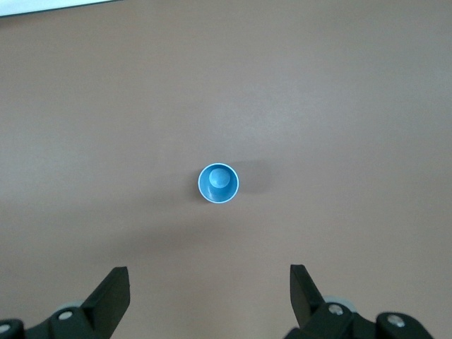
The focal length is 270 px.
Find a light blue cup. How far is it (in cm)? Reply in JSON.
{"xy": [217, 180], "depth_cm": 61.9}
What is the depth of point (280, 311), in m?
0.64
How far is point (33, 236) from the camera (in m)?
0.63
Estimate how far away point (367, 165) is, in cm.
61.7
